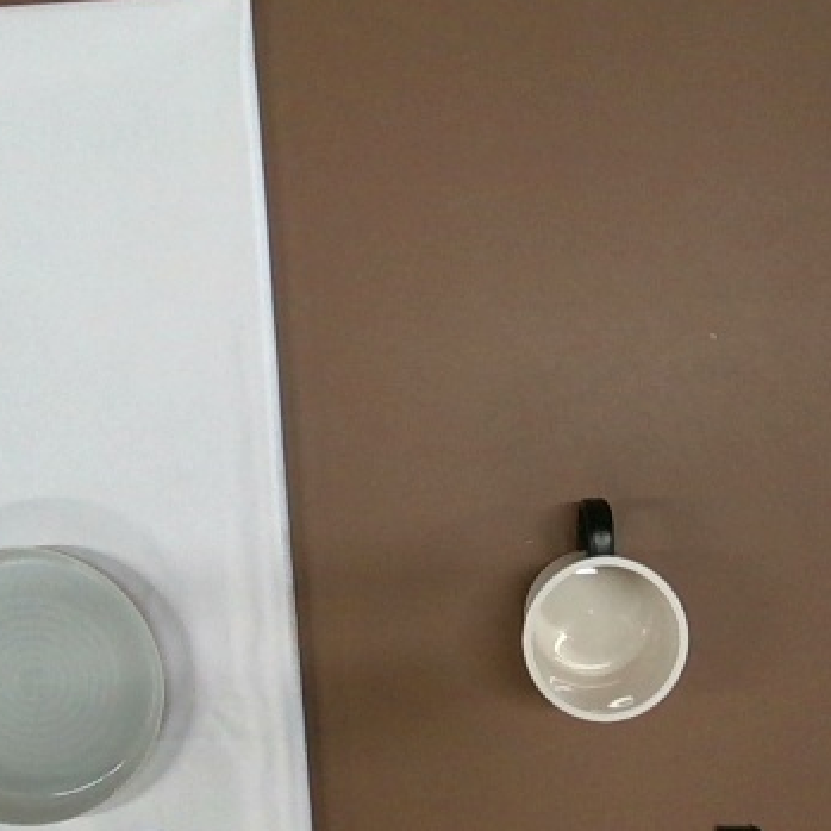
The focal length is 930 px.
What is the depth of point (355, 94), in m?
0.583
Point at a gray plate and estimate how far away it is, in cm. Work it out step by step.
Location: (25, 686)
Opposite edges: (25, 548), (25, 825)
Apparent size = 825 - 548 = 277 px
Physical size ≈ 18.3 cm
Distance = focal length · physical size / apparent size = 930 · 18.3 / 277 = 61.4 cm
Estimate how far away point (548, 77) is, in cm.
58.2
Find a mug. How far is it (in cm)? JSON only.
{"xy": [605, 636], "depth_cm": 60.6}
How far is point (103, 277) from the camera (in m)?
0.591
